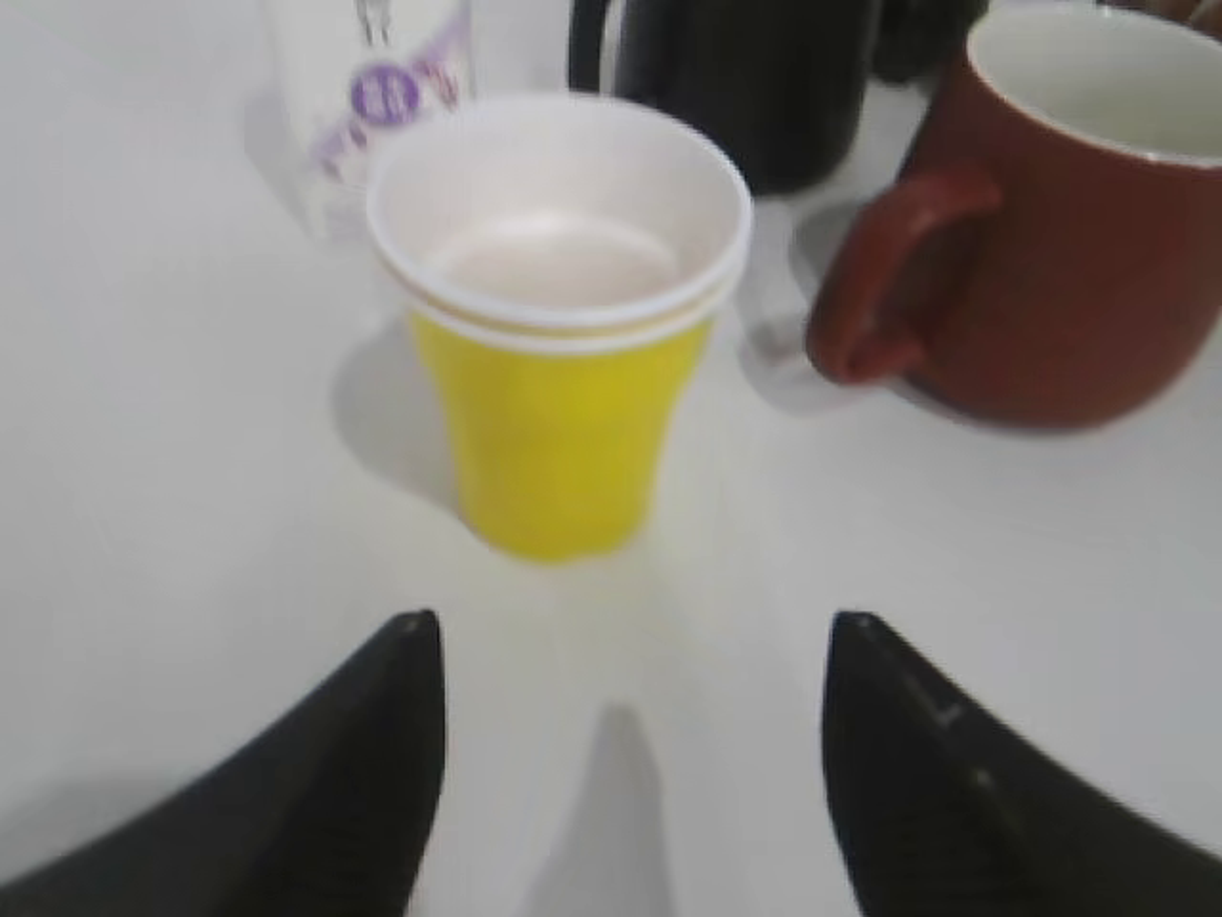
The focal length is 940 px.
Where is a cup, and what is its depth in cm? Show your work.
Pixel: (562, 237)
Opposite edges: (522, 99), (650, 491)
Apparent span = √((650 − 522)² + (491 − 99)²) = 412 px
Actual span ≈ 8.9 cm
Distance from the camera = focal length × actual span ÷ apparent span = 940 × 8.9 ÷ 412 = 20.3 cm
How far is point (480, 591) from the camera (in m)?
0.207
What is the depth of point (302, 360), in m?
0.255
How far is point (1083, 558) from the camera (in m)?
0.223
